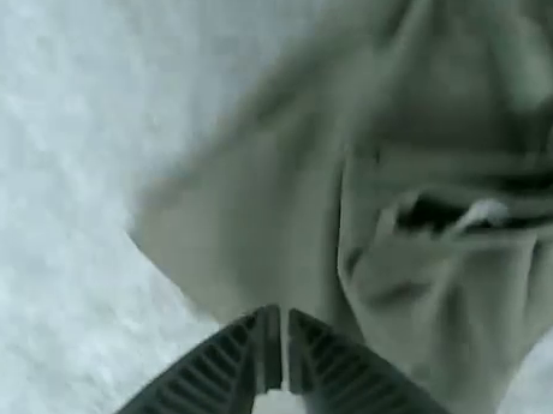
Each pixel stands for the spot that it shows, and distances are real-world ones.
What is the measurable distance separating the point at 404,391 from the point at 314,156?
0.357 ft

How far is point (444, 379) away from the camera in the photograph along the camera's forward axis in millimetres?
183

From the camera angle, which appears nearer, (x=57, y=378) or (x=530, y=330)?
(x=530, y=330)

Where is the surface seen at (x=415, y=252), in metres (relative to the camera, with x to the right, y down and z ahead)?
(0.047, 0.015, 0.179)

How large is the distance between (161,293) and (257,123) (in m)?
0.073

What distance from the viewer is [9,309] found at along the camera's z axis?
0.213m

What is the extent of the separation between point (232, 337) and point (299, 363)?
0.016 meters

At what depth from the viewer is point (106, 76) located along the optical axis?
0.647 feet

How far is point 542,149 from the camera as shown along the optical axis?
7.26 inches

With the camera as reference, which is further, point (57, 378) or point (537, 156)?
point (57, 378)

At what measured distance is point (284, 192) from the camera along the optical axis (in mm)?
196

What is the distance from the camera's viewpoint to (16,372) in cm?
21.7

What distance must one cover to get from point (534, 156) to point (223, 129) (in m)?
0.109

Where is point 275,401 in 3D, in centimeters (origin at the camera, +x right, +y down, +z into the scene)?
(0.0, 7.6, 20.9)

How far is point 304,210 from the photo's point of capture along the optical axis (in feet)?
0.642

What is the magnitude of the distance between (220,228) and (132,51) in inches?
2.70

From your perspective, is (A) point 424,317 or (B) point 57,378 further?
(B) point 57,378

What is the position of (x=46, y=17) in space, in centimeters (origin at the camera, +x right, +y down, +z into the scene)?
(-7.9, -6.5, 19.7)

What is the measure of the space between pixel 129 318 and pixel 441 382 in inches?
4.62

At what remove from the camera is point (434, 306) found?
0.181 metres

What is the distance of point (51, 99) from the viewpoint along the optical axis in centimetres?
20.0
